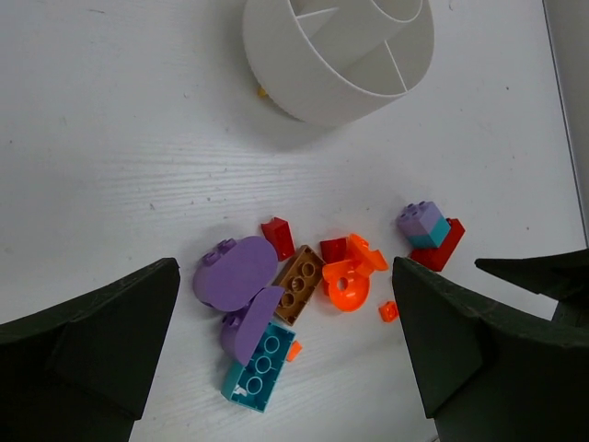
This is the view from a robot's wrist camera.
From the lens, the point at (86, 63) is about 10.0 in away.
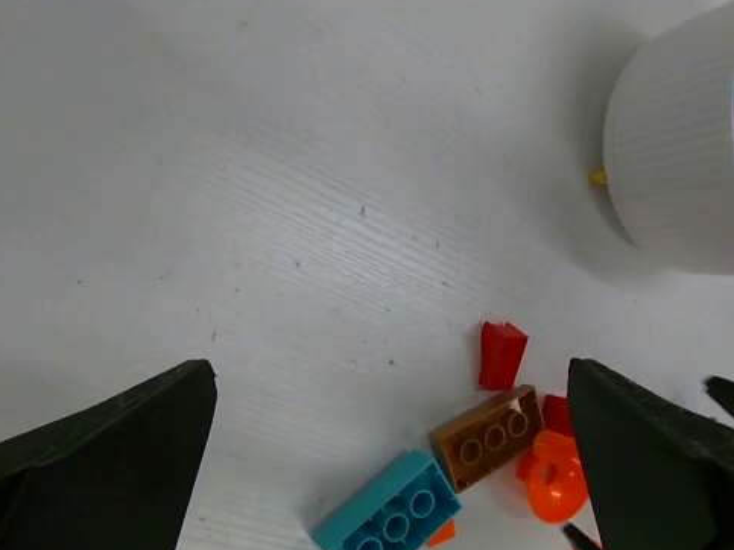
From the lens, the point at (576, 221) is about 13.4 in away.
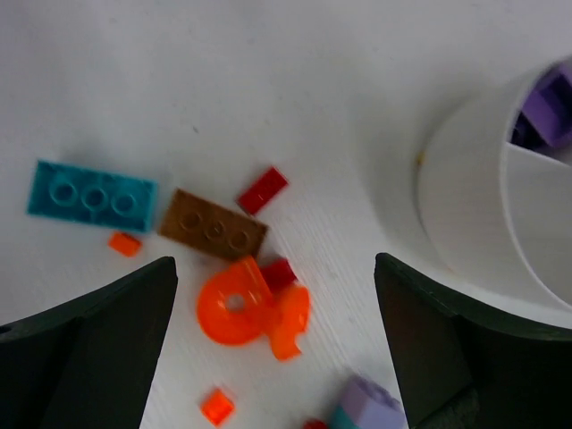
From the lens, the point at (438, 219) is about 8.8 in away.
